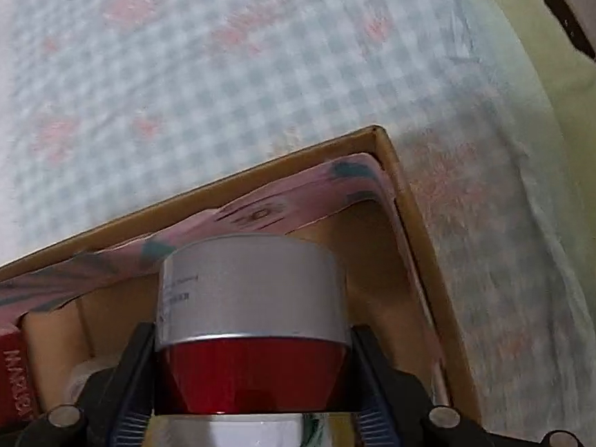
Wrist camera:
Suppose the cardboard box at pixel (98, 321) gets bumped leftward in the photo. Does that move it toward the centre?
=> No
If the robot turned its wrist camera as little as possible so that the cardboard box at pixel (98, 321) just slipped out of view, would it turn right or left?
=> Right
